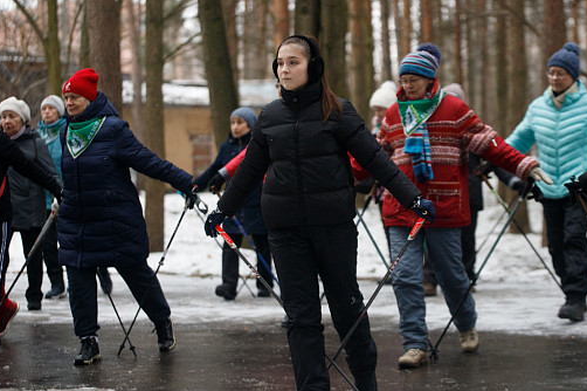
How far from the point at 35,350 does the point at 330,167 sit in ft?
11.4

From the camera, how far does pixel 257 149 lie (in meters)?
5.45

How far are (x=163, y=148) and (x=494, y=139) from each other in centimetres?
947

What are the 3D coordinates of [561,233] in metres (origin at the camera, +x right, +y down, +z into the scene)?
(2.34, 0.33, 8.77)

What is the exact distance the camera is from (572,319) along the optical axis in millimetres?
8719

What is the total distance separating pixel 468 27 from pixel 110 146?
21983 millimetres

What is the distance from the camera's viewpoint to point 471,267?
11.1m

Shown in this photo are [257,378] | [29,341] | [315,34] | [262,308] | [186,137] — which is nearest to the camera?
[257,378]

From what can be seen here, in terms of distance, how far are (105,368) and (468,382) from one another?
2.45 meters

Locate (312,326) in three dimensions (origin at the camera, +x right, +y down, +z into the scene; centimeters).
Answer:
(10, 68, 525)

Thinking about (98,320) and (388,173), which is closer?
(388,173)

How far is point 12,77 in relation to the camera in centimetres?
2116

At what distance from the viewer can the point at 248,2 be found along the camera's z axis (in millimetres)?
33423

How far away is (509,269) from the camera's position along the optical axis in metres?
13.4

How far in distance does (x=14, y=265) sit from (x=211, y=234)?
29.5 ft

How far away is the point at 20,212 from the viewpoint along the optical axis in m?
9.94

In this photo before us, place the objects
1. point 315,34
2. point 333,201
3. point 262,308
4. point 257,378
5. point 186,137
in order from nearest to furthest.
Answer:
point 333,201 < point 257,378 < point 262,308 < point 315,34 < point 186,137

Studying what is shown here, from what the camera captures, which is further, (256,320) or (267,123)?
(256,320)

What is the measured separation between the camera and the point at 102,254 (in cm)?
695

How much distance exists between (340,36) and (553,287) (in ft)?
14.5

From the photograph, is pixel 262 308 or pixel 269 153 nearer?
pixel 269 153

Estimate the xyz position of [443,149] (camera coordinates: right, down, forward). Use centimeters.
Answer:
(104, -32, 694)

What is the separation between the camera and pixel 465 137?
6.96 m
